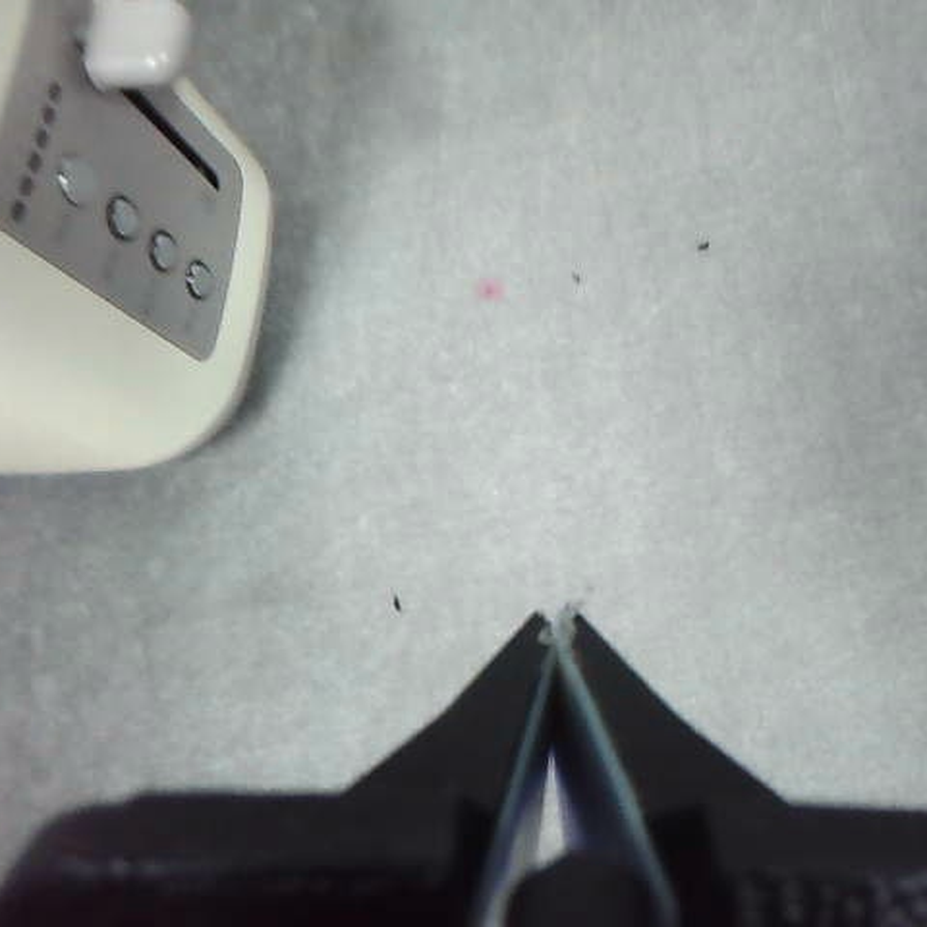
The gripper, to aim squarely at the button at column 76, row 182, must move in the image up.
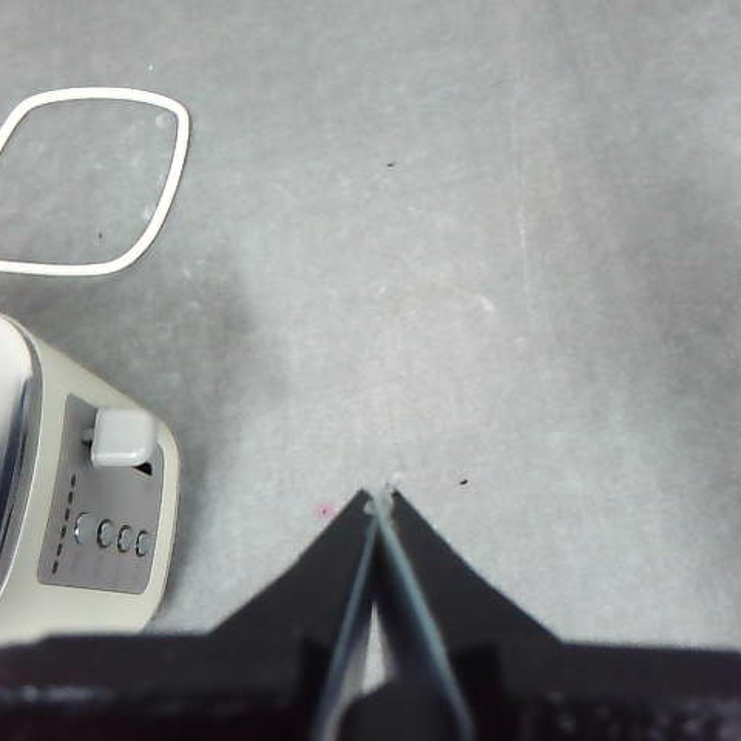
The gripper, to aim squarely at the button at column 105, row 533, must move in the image down.
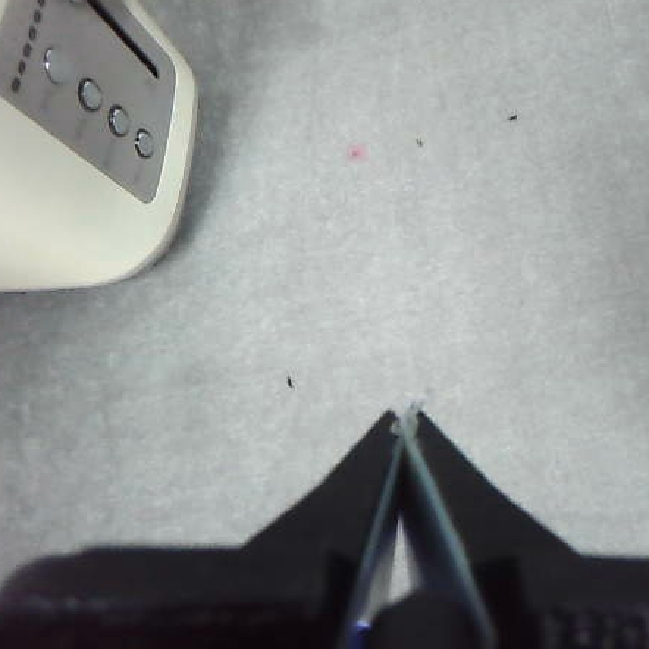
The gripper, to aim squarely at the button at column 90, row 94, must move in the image up.
